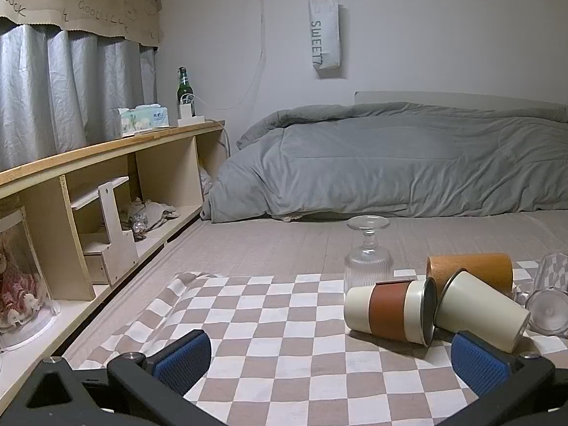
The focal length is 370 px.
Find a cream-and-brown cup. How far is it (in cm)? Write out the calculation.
Pixel: (398, 309)
Opposite edges: (386, 338), (392, 281)
Size in the image = sqrt((392 - 386)^2 + (338 - 281)^2) = 57 px
True size ≈ 6.9 cm
Depth = focal length * true size / size in the image = 370 * 6.9 / 57 = 44.8 cm
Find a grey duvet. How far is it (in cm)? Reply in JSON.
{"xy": [398, 159], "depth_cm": 117.2}
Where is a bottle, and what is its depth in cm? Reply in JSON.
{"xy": [184, 91], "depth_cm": 135.6}
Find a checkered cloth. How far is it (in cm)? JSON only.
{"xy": [289, 369], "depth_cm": 40.4}
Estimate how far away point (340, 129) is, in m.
1.285
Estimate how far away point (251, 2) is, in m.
1.267
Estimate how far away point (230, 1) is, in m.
1.262
